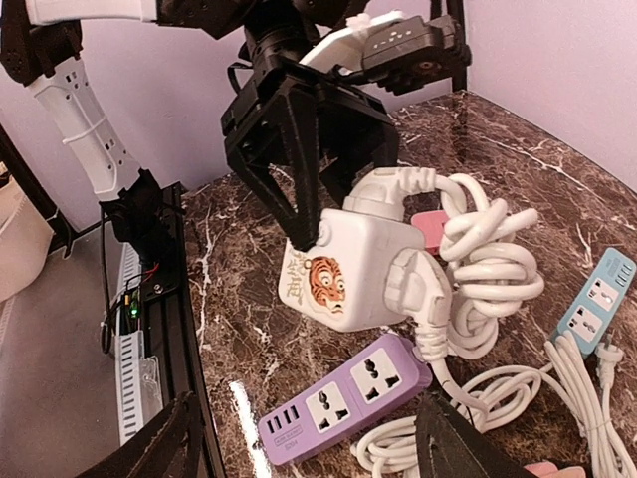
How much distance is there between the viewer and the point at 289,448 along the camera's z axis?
9.95 inches

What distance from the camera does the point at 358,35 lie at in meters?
0.16

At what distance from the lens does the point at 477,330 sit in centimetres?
18.6

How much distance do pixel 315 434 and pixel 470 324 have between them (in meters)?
0.15

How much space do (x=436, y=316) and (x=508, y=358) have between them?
22.3 cm

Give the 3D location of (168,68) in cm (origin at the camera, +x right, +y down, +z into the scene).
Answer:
(-26.1, -31.8, 54.2)

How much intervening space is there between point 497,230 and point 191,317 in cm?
39.1

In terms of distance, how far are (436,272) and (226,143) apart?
0.14 metres

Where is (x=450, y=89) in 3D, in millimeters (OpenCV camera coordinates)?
(363, -388, 770)

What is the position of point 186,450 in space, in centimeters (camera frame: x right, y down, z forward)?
(-3.5, 6.0, 8.0)

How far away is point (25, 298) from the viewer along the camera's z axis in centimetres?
55.2

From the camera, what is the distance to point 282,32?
20.9cm

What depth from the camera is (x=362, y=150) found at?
0.731ft

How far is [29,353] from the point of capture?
0.44 meters

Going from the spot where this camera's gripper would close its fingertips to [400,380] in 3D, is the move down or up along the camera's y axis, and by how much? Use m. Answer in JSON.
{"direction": "down", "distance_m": 0.051}

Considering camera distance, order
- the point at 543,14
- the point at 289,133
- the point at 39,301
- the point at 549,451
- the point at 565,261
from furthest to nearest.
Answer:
the point at 39,301
the point at 543,14
the point at 565,261
the point at 549,451
the point at 289,133

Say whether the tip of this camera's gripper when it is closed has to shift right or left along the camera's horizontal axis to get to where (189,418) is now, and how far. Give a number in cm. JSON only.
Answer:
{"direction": "left", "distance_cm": 3.4}

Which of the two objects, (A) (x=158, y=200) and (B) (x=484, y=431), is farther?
(A) (x=158, y=200)

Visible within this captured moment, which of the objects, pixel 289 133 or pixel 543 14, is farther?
pixel 543 14

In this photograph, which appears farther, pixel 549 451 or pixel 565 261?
pixel 565 261

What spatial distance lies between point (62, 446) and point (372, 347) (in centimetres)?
42.7

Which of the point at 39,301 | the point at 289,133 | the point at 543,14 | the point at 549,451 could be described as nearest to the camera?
the point at 289,133

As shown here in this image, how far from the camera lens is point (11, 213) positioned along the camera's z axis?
0.51 meters

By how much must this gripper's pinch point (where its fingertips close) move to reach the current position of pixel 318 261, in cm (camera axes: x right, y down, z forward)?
(0.4, -4.1, 7.4)

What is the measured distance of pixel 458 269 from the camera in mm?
163

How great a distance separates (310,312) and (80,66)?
1.305ft

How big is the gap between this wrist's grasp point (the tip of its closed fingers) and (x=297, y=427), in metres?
0.20
